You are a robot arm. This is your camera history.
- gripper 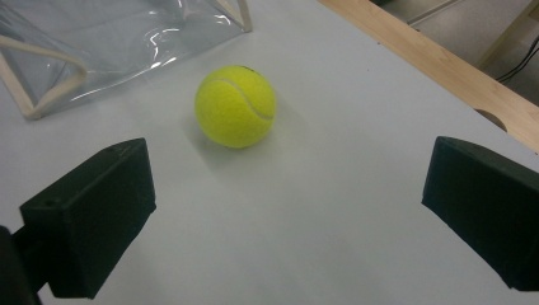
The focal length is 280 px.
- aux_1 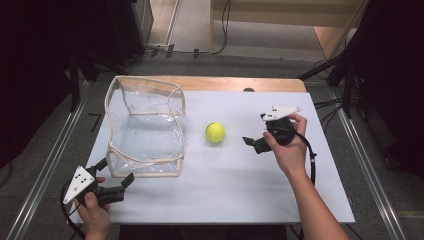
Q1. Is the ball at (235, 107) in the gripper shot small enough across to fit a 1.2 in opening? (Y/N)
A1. N

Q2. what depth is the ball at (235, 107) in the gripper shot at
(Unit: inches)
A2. around 8.0 in

